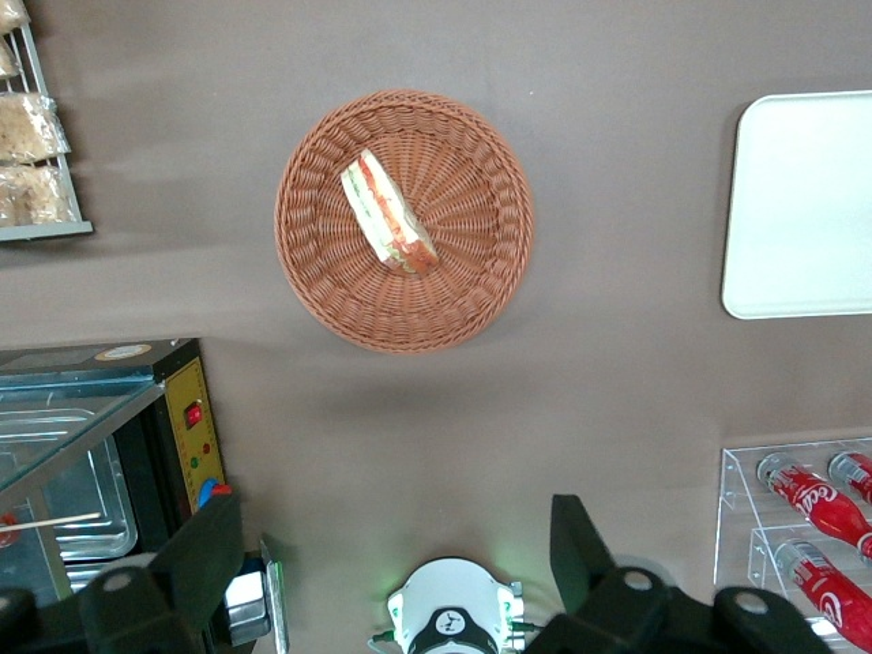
Q: To grab the sandwich at <388, 215>, do I steer left or right?
A: left
Q: gripper pushed 800 millimeters where it points... still short of the sandwich at <388, 215>?
A: no
